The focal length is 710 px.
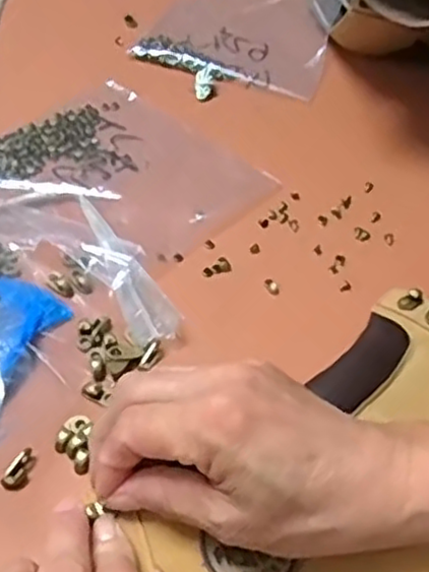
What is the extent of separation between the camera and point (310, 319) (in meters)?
0.382

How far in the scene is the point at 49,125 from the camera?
47.3cm

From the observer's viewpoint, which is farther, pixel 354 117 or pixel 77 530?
pixel 354 117

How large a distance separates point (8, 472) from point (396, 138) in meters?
0.352

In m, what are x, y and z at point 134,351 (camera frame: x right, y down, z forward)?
(-0.039, 0.032, 0.348)

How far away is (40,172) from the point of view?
0.441 meters

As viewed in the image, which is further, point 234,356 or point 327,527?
point 234,356

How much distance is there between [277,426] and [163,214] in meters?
0.205

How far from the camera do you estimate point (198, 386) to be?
26.4 centimetres

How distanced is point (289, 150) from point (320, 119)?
44mm

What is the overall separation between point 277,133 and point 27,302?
0.213 meters

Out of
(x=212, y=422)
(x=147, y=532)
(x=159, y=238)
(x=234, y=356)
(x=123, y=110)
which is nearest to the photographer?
(x=212, y=422)

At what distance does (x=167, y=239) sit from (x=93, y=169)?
0.075 m

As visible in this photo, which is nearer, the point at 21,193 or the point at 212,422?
the point at 212,422

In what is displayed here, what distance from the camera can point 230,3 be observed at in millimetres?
599

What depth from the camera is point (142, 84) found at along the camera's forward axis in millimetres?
513

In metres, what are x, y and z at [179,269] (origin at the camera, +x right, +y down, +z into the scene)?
(-0.020, -0.009, 0.398)

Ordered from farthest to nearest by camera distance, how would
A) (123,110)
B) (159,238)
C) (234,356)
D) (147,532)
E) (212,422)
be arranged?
(123,110)
(159,238)
(234,356)
(147,532)
(212,422)

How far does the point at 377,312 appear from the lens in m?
0.384

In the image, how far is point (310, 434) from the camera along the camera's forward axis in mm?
255

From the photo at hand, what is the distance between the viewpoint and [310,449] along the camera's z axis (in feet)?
0.824

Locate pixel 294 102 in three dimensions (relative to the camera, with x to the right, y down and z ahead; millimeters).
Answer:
(57, -131, 509)

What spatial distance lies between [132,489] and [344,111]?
336 mm
